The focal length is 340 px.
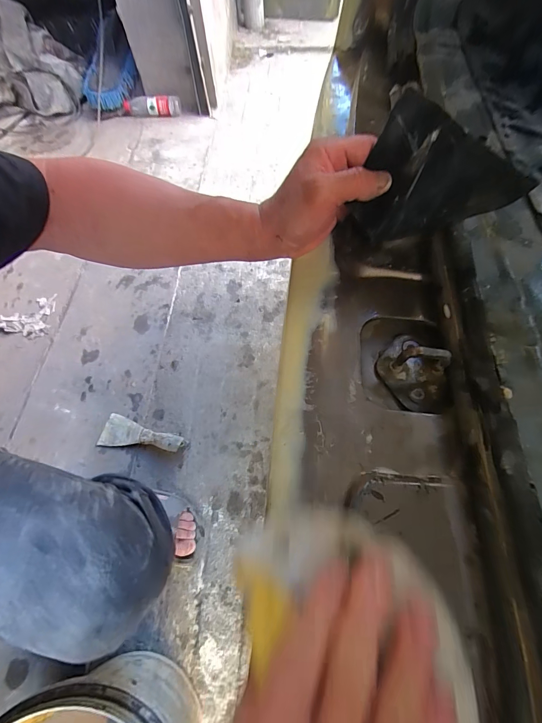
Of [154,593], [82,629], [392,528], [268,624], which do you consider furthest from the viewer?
[154,593]

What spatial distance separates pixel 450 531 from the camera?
0.196 m

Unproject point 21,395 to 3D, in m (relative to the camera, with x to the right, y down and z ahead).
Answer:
(-0.580, 0.078, 0.778)

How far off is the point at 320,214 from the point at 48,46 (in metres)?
1.706

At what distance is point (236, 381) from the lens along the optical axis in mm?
797

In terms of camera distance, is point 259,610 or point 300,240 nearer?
point 259,610

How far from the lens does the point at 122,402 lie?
760mm

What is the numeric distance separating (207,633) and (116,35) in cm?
170.5

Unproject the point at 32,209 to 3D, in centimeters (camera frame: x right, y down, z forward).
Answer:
(-19.4, -12.4, 27.3)

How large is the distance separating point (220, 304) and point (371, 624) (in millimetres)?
808

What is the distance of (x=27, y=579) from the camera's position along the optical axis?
0.254 m

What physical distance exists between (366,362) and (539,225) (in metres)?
0.180

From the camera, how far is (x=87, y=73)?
3.948 feet

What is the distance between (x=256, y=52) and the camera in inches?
59.12

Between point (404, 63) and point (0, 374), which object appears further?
point (0, 374)

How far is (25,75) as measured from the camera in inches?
47.23

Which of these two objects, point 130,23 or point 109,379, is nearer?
point 109,379

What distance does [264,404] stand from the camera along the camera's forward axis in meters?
0.761

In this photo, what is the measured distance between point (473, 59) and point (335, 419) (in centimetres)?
51.2

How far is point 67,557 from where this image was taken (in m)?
0.260

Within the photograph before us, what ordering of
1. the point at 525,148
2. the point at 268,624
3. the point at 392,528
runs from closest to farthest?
the point at 268,624
the point at 392,528
the point at 525,148

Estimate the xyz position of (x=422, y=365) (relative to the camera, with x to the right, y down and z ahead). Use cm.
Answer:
(11.9, 0.4, 26.3)

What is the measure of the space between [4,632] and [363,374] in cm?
34.2
